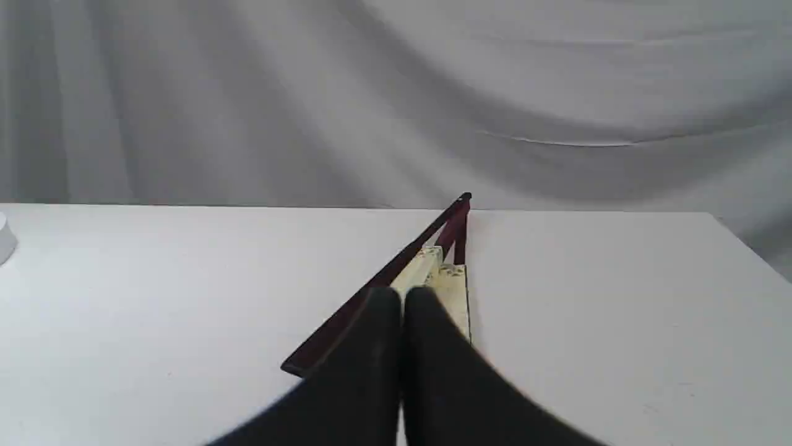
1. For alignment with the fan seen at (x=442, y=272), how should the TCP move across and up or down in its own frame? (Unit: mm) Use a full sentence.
To center the fan seen at (x=442, y=272) on the tool axis, the gripper moves 44 millimeters to the right and 192 millimeters down.
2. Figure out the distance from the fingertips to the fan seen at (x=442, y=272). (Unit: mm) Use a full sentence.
The straight-line distance between the gripper tips and the fan seen at (x=442, y=272) is 440 millimeters.
